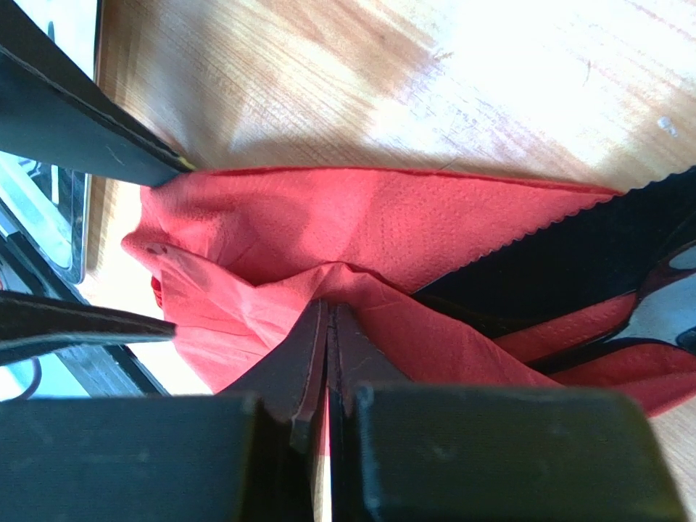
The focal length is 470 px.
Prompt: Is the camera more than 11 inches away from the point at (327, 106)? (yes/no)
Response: No

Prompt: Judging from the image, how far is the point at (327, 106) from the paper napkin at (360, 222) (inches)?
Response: 1.2 inches

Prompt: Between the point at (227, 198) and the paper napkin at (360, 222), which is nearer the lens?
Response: The paper napkin at (360, 222)

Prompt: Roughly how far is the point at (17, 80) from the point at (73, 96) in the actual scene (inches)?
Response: 0.5 inches

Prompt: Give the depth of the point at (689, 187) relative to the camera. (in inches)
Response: 3.2 inches

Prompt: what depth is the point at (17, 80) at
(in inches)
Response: 4.4 inches

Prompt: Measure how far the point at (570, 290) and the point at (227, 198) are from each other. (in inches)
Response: 4.0 inches

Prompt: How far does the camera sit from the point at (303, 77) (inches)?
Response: 4.7 inches

